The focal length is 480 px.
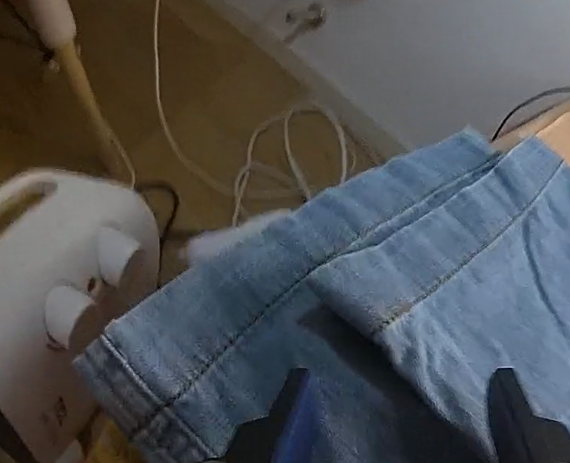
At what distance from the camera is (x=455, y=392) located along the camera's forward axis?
127mm

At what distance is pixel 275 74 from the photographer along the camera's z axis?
0.92m

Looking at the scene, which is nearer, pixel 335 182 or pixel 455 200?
pixel 455 200

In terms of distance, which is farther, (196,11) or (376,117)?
(196,11)

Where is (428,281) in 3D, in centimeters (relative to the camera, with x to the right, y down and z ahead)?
(5.1, 1.8, 16.2)

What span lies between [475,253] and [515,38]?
0.56m

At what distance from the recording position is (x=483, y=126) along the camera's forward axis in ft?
2.26

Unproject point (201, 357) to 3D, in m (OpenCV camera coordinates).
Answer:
(-0.026, 0.037, 0.138)

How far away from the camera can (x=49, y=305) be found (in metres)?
0.27

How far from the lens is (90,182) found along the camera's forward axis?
34.7cm

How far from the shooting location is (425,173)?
220 mm

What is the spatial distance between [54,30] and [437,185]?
0.45 m

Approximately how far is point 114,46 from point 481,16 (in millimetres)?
702

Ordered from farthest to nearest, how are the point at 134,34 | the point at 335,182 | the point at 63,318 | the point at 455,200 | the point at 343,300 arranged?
the point at 134,34 > the point at 335,182 > the point at 63,318 > the point at 455,200 > the point at 343,300

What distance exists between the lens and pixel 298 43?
0.91 meters

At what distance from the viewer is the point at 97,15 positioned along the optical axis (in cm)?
94.6

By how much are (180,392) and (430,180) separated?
151 mm
